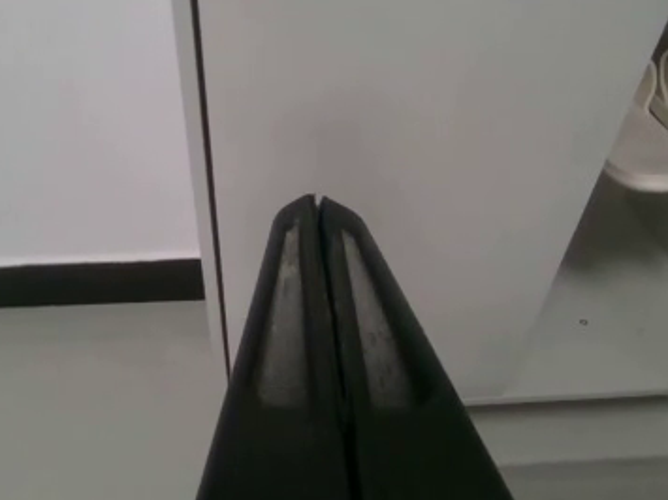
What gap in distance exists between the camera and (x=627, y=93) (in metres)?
0.32

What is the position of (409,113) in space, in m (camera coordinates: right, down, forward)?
(0.035, -0.066, 0.306)

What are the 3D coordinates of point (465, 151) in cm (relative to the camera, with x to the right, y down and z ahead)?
(6.7, -5.1, 32.9)

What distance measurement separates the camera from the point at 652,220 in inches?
26.51

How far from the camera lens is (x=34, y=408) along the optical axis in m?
0.61

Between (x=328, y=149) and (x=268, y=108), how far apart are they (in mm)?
40

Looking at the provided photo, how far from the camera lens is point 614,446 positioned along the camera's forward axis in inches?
24.41

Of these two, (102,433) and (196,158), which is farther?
(102,433)

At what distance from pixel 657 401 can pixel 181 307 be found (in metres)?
0.51

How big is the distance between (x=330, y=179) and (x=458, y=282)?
4.84 inches

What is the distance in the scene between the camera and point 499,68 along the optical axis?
297 mm

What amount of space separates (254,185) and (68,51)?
300 millimetres

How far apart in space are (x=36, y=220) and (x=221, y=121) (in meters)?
0.43

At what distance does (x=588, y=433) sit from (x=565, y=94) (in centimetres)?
42.0

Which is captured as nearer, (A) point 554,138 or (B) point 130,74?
(A) point 554,138

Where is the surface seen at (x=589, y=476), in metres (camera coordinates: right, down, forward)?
(0.239, 0.214, 0.616)

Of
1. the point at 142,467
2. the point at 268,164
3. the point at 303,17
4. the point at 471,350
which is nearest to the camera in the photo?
the point at 303,17

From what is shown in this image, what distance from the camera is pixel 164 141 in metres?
0.58

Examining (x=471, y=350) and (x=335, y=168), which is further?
(x=471, y=350)

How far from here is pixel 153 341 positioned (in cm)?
67.9

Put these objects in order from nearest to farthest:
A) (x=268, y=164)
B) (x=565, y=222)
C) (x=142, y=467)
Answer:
(x=268, y=164), (x=565, y=222), (x=142, y=467)

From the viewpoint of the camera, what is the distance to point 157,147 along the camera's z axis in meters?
0.59

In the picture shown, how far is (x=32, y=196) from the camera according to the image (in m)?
0.61
